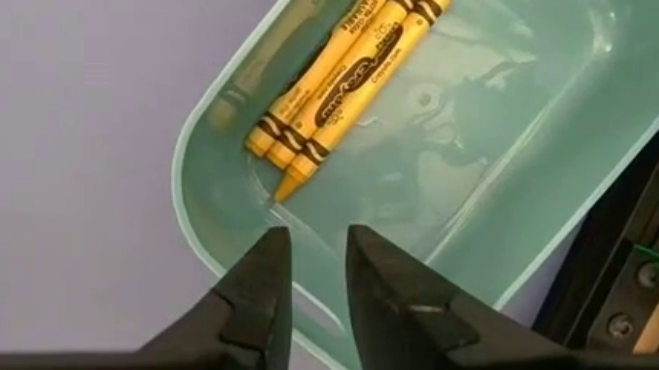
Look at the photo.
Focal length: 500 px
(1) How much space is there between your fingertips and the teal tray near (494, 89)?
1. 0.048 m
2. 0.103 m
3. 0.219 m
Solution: 2
